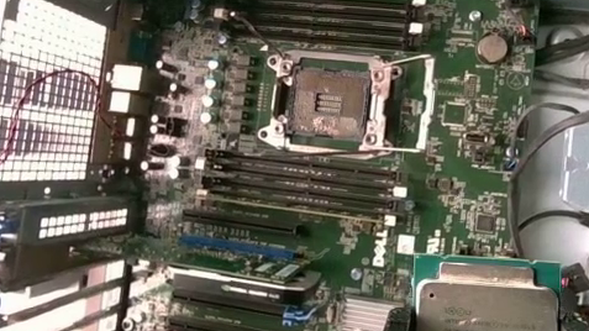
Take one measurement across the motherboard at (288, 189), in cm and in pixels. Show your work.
True size: about 28.3 cm
Endpoints: (141, 176), (504, 210)
Apparent size = sqrt((504 - 141)^2 + (210 - 176)^2) = 365 px
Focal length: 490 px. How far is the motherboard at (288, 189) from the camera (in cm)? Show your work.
Distance from the camera = focal length * true size / apparent size = 490 * 28.3 / 365 = 38.0 cm
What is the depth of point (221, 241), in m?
0.375
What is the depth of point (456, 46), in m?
0.363
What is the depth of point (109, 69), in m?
0.369
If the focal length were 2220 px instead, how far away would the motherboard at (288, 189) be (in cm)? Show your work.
Distance from the camera = focal length * true size / apparent size = 2220 * 28.3 / 365 = 172.1 cm
